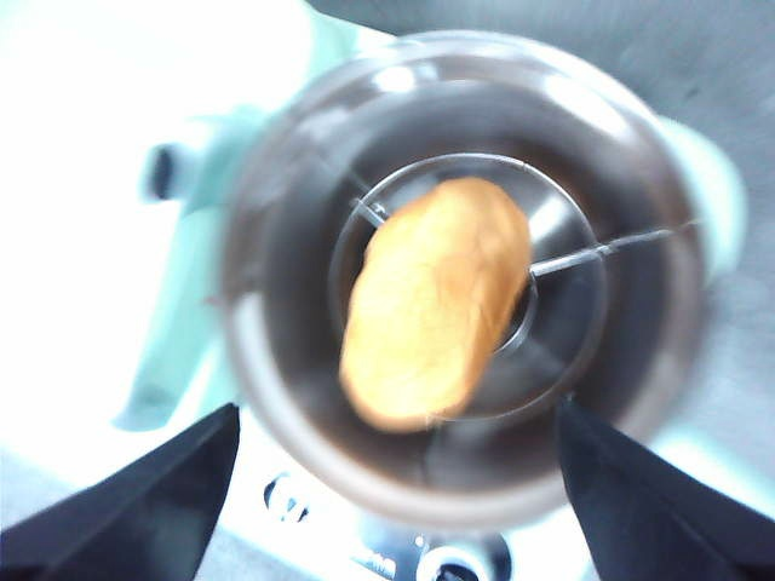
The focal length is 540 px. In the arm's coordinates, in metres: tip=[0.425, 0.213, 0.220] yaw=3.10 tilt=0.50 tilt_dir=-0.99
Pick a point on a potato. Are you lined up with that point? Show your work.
Potato: pixel (440, 285)
Going straight down, the gripper lands at: (444, 389)
Error right in the image: about -0.001 m
Error up in the image: about 0.032 m
Image right, in the arm's axes = (cos(yaw), sin(yaw)) = (cos(3.10), sin(3.10)) = (-0.999, 0.042)
Image up, in the arm's axes = (-sin(yaw), cos(yaw)) = (-0.042, -0.999)
Move = error right * image right + error up * image up = -0.001 * (-0.999, 0.042) + 0.032 * (-0.042, -0.999) = (0.000, -0.032) m
Target = tip + move = (0.425, 0.213) + (0.000, -0.032) = (0.425, 0.181) m
Distance to move = sqrt(0.000^2 + (-0.032)^2) = 0.032 m
Lined up (within 0.02 m)? 0.032 >= 0.02, so no
